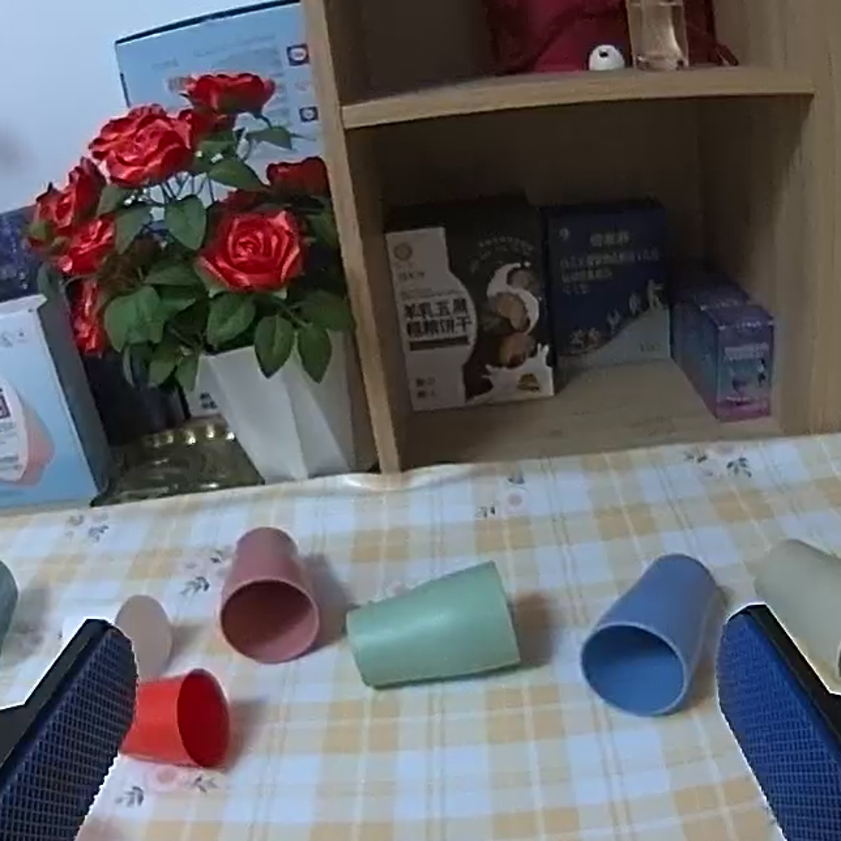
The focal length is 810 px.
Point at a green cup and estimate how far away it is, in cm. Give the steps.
Position in the image: (443, 632)
Opposite edges: (356, 662), (510, 611)
Span in pixels = sqrt((510 - 356)^2 + (662 - 611)^2) = 162 px
True span ≈ 10.3 cm
Distance = focal length * true span / span in pixels = 810 * 10.3 / 162 = 51.5 cm
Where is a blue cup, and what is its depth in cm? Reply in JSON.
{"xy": [682, 602], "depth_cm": 47.0}
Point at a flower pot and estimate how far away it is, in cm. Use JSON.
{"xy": [298, 426], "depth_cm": 74.6}
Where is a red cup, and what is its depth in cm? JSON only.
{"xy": [182, 714], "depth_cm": 45.3}
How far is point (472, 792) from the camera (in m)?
0.433
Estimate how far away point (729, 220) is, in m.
0.871
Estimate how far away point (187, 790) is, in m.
0.453
